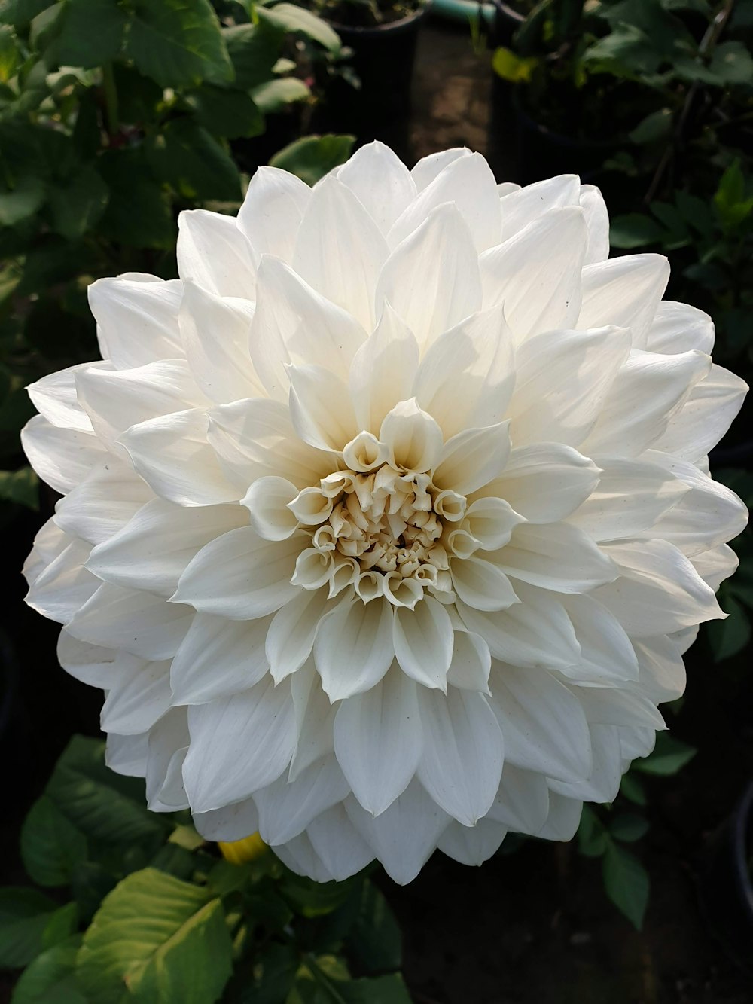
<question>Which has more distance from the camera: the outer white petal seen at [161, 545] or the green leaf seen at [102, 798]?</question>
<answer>green leaf</answer>
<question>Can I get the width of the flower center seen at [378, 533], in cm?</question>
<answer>4.2</answer>
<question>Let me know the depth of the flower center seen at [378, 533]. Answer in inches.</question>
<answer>15.2</answer>
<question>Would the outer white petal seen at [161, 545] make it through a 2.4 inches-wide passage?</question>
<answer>yes</answer>
